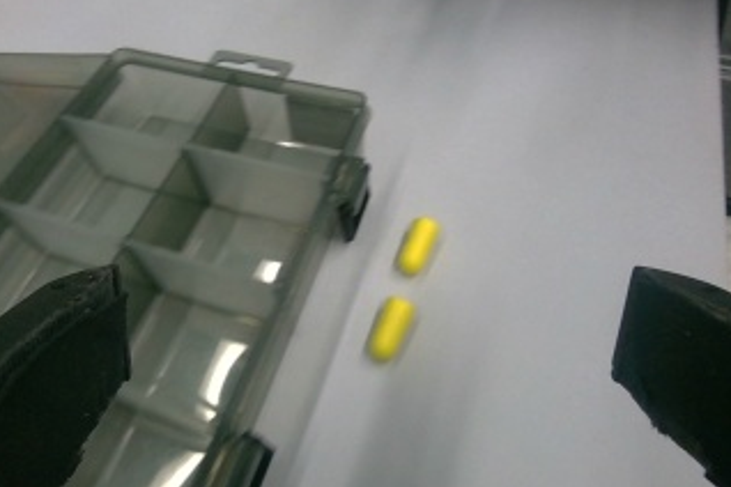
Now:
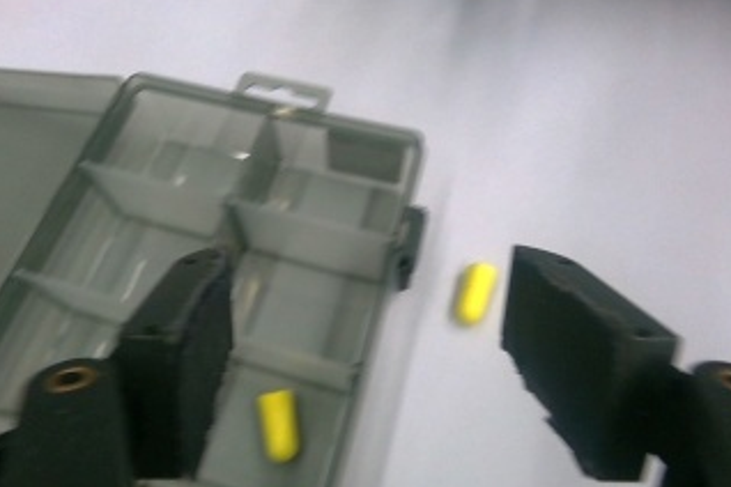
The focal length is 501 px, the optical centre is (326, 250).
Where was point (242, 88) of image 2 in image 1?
[215, 61]
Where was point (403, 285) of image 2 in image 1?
[348, 236]
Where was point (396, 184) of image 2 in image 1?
[352, 152]
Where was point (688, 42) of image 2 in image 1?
[645, 38]
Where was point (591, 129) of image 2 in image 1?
[545, 110]
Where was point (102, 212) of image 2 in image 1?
[83, 170]
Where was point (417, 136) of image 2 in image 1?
[362, 98]
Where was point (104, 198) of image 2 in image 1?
[88, 160]
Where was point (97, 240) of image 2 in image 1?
[78, 195]
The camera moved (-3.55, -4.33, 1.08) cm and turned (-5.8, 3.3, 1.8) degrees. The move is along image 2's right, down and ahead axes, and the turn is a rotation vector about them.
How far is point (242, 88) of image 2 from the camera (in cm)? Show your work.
Match in image 1: (215, 61)
Lens distortion: small
Corrected for the turn = (215, 61) rotated by (5.8, -3.3, -1.8) degrees = (171, 1)
Disparity in y = 1 - 88 = -87 px
Pixels from centre = 1 - 250 = -249 px
Depth = (focal length * move down - pixels from centre * move ahead) / disparity = (501 * (-4.33) - (-249) * 1.08) / (-87) = (-2169.33 - (-268.92)) / (-87) = -1900.41 / (-87) = 21.8 cm
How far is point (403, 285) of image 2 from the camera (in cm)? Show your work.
Match in image 1: (348, 236)
Lens distortion: small
Corrected for the turn = (348, 236) rotated by (5.8, -3.3, -1.8) degrees = (318, 185)
Disparity in y = 185 - 285 = -100 px
Pixels from centre = 185 - 250 = -65 px
Depth = (focal length * move down - pixels from centre * move ahead) / disparity = (501 * (-4.33) - (-65) * 1.08) / (-100) = (-2169.33 - (-70.2)) / (-100) = -2099.13 / (-100) = 21.0 cm
